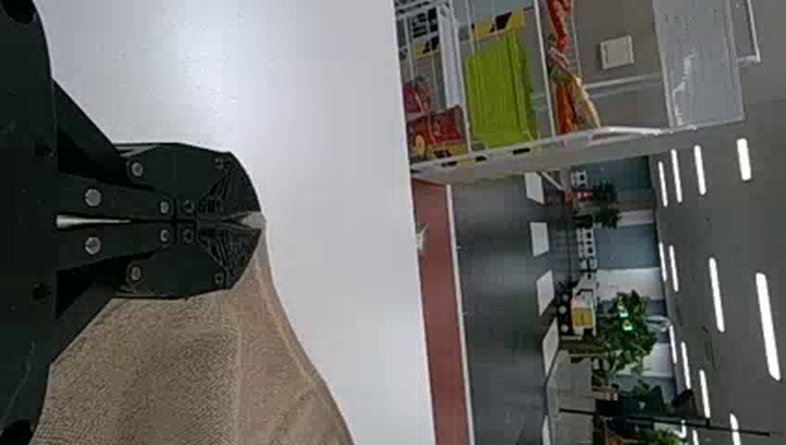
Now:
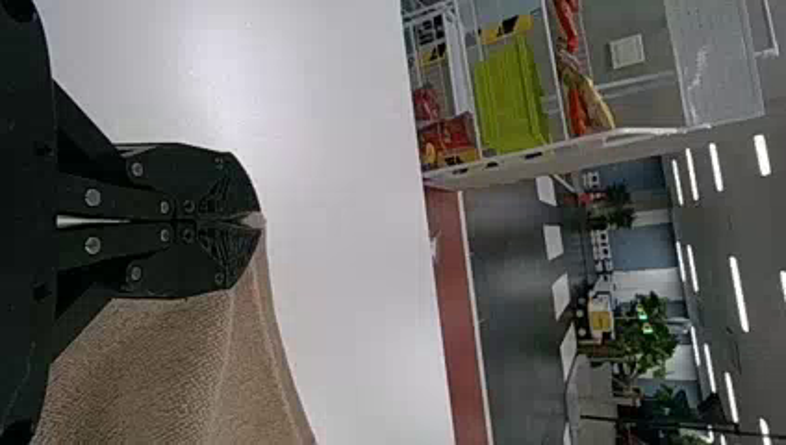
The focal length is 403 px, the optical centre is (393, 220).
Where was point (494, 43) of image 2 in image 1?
[486, 39]
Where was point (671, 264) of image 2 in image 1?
[654, 264]
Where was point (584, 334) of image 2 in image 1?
[567, 330]
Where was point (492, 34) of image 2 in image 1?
[485, 29]
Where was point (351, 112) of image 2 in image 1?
[340, 99]
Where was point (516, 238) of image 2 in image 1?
[502, 234]
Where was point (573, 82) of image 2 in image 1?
[561, 80]
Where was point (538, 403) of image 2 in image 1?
[519, 396]
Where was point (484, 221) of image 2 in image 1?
[472, 216]
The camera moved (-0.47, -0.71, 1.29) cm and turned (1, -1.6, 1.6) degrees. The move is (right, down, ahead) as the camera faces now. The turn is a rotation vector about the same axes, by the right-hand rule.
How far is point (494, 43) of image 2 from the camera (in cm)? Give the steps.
In image 1: (486, 39)
Lens distortion: small
With the camera's turn undone = (486, 39) rotated by (-1, 1.6, -1.6) degrees = (492, 44)
Shift in x = 492 - 494 = -2 px, too small to triangulate
Depth by eye ~ 196.1 cm
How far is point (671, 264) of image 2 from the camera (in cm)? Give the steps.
In image 1: (654, 264)
Lens distortion: small
With the camera's turn undone = (654, 264) rotated by (-1, 1.6, -1.6) degrees = (672, 264)
Shift in x = 672 - 671 = 1 px, too small to triangulate
Depth by eye ~ 1100.1 cm
